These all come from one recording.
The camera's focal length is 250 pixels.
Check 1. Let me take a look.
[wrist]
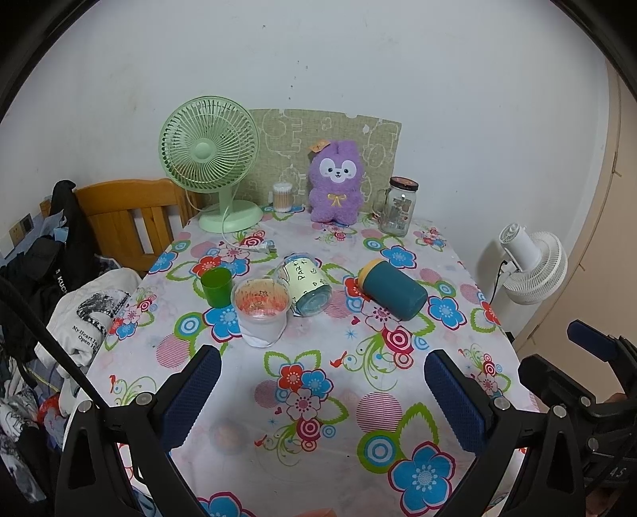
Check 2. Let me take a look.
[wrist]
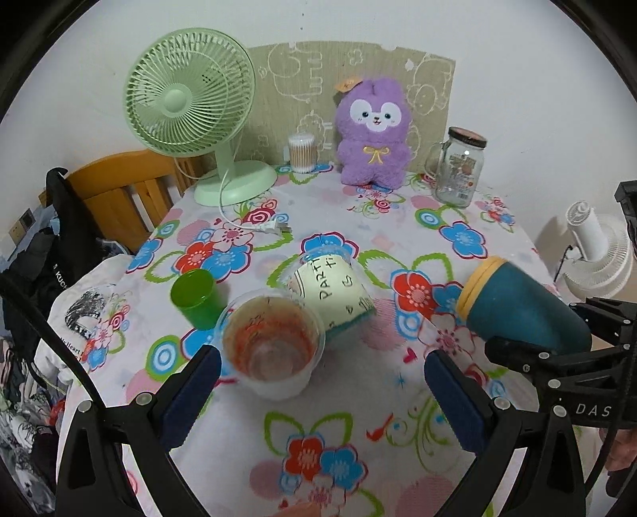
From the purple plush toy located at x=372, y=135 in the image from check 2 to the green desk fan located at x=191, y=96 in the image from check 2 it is 11.5 inches.
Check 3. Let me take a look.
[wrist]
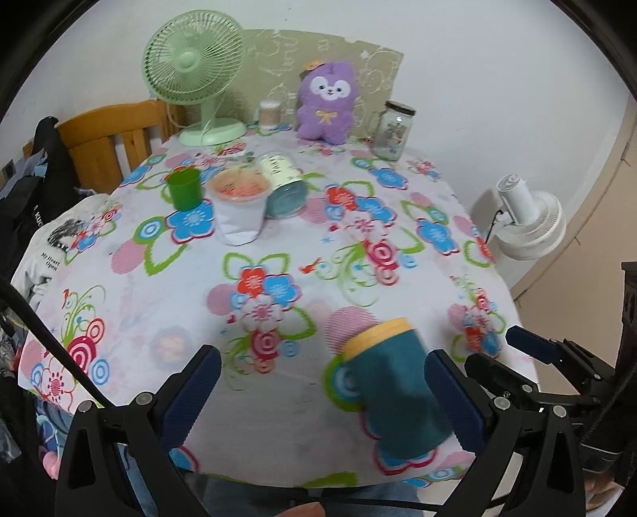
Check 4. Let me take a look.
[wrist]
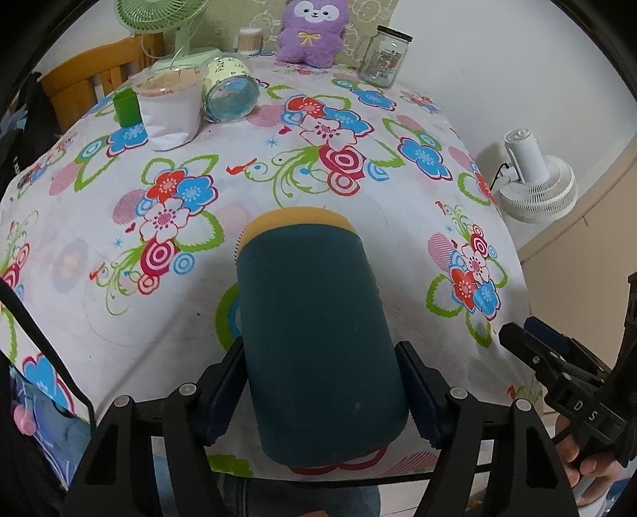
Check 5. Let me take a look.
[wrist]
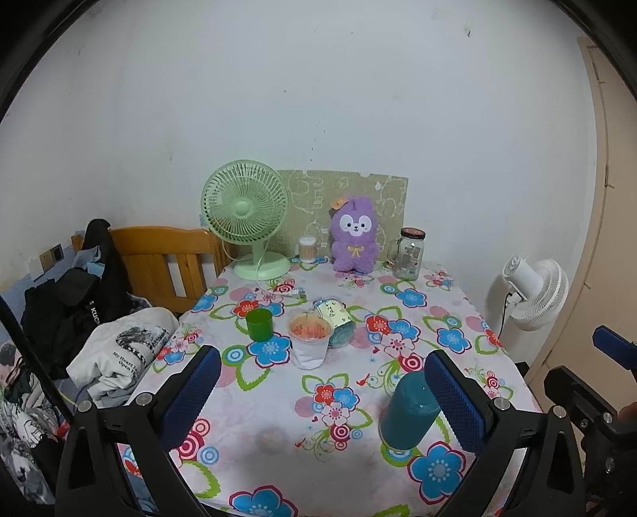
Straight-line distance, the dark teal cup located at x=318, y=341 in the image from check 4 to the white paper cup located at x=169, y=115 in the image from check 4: 9.0 inches.
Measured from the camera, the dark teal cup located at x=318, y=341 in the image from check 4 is 3.2 inches away.
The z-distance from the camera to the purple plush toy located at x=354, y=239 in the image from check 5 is 26.7 inches.
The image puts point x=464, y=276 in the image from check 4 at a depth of 7.5 inches.
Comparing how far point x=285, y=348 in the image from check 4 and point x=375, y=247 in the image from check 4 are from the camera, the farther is point x=375, y=247 in the image from check 4.
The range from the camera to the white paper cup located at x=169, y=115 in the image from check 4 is 6.1 inches.
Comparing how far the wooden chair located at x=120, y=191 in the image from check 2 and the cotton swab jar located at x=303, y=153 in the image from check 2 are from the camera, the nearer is the cotton swab jar.
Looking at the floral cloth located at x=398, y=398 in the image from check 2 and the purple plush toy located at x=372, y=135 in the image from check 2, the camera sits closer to the floral cloth.
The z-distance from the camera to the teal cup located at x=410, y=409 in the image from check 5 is 8.4 inches.
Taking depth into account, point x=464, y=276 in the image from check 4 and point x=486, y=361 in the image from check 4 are 3.1 inches apart.
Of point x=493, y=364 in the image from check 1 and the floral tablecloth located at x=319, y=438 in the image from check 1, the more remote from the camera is point x=493, y=364 in the image from check 1.
